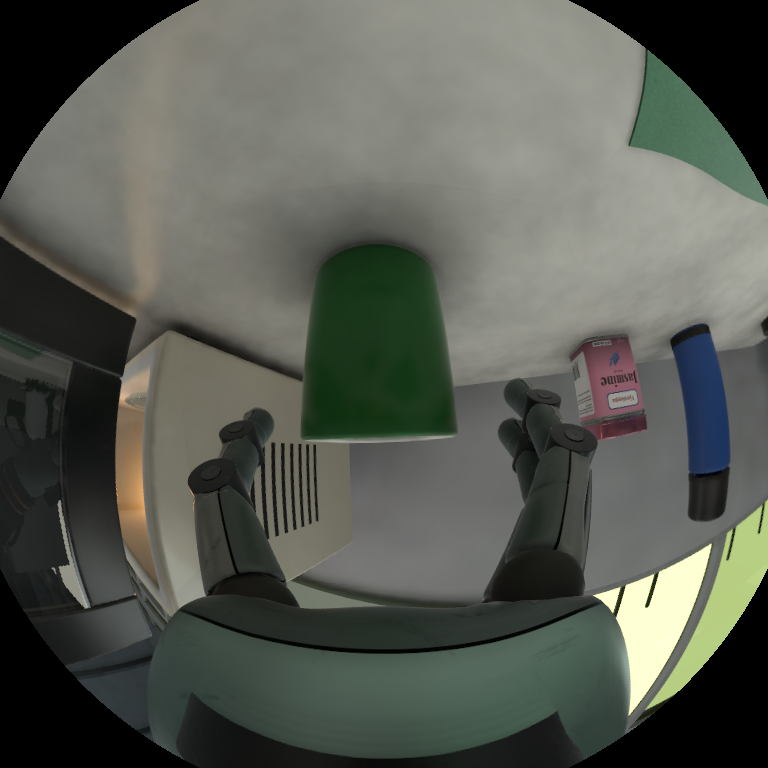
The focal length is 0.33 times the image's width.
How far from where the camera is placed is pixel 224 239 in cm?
10.0

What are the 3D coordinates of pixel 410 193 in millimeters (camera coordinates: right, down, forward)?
(11, -81, 88)

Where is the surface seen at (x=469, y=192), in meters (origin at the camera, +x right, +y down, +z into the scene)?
(0.037, -0.083, 0.085)

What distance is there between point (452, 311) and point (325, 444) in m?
0.261

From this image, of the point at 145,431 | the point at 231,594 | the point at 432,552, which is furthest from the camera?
the point at 432,552

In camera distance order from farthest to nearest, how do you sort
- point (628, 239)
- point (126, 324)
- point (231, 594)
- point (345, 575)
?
1. point (345, 575)
2. point (126, 324)
3. point (628, 239)
4. point (231, 594)

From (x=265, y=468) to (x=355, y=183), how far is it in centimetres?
26.1

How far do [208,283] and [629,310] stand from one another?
13.83 inches

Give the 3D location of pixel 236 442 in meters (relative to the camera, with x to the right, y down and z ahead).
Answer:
(-0.061, 0.024, 0.093)

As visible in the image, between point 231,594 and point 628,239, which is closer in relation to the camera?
point 231,594

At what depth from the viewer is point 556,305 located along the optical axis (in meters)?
0.171

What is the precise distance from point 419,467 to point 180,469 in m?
0.456

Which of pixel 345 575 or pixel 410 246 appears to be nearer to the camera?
pixel 410 246

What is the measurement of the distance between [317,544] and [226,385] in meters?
0.241

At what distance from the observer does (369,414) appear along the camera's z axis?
9.3 cm

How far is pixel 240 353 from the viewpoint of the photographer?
253mm

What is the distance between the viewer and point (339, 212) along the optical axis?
9.7cm

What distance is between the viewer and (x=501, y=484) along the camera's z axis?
45.6cm

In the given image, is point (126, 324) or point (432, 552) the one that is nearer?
point (126, 324)

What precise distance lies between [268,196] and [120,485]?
1.717 feet

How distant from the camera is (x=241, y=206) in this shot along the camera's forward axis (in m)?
0.083

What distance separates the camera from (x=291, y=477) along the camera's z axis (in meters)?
0.278

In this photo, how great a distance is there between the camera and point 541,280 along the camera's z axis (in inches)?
5.60
